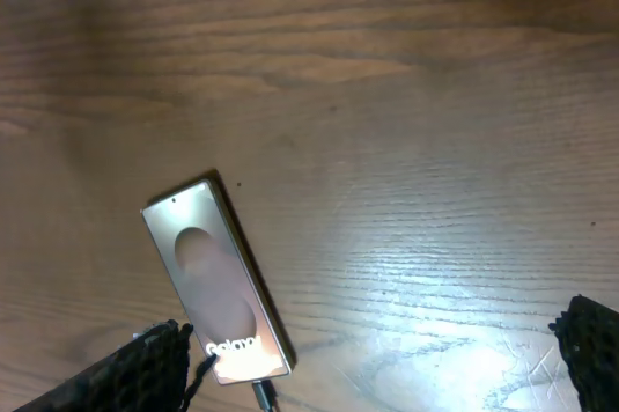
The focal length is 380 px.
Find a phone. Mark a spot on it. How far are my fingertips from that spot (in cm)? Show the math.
Where the fingertips would meet: at (360, 344), depth ≈ 9.5 cm
Phone: at (196, 236), depth ≈ 28.7 cm
Forward = object depth - fingertip depth = 28.7 - 9.5 = 19.2 cm
Right of the fingertips ≈ -12.6 cm
Down from the fingertips ≈ -1.2 cm
Distance = √(forward² + right² + down²) = √(19.2² + (-12.6)² + (-1.2)²) = 23.0 cm
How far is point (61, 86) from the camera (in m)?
0.308
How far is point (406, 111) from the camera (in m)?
0.233
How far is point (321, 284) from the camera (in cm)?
27.5
